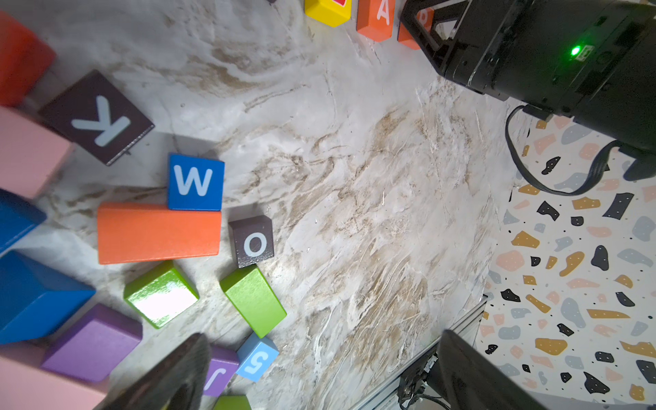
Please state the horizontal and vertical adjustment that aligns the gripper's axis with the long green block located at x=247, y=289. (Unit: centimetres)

5.9 left, 4.0 down

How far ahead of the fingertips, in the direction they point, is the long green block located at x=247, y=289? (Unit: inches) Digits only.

2.8

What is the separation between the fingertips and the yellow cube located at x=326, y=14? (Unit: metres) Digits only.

0.195

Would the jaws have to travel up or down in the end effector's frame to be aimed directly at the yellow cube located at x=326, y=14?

up

